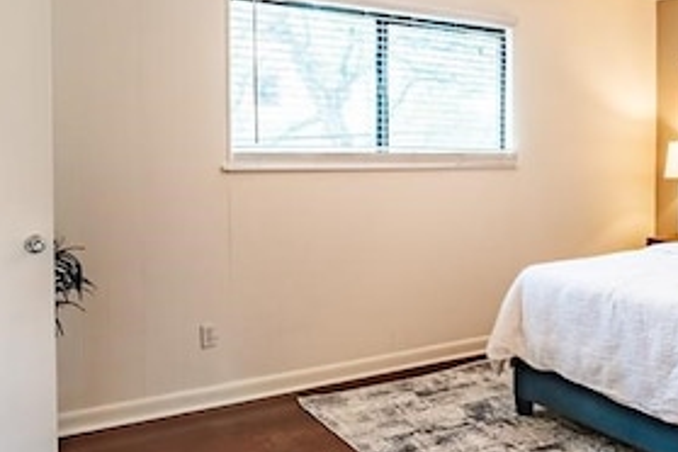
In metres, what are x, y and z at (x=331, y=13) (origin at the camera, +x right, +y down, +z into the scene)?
(-0.02, -1.16, 3.80)

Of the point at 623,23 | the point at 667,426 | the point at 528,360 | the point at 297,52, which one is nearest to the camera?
the point at 667,426

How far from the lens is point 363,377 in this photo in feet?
13.1

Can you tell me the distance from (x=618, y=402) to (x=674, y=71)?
9.91 feet

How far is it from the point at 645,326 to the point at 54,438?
2.27 meters

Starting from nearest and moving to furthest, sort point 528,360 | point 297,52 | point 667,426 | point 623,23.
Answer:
point 667,426 → point 528,360 → point 297,52 → point 623,23

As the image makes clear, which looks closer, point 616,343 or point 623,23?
point 616,343

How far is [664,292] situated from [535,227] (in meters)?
1.94

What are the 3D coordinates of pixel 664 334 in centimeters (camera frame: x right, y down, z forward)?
(120, 40, 247)

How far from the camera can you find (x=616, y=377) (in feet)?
8.81

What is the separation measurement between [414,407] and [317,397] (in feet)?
1.72

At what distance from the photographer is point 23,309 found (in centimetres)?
281

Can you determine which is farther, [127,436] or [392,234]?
[392,234]

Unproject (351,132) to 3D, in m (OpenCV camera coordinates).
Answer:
(0.08, -0.53, 3.90)

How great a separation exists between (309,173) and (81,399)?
1488 millimetres

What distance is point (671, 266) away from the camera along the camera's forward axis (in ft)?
10.3

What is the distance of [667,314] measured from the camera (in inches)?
97.4

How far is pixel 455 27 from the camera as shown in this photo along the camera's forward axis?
4168mm

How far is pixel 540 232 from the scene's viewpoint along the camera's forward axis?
4.56 m

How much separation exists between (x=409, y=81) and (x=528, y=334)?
1677 millimetres

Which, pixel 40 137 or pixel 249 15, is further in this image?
pixel 249 15

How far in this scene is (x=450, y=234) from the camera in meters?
4.23

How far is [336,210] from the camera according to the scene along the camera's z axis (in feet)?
12.7
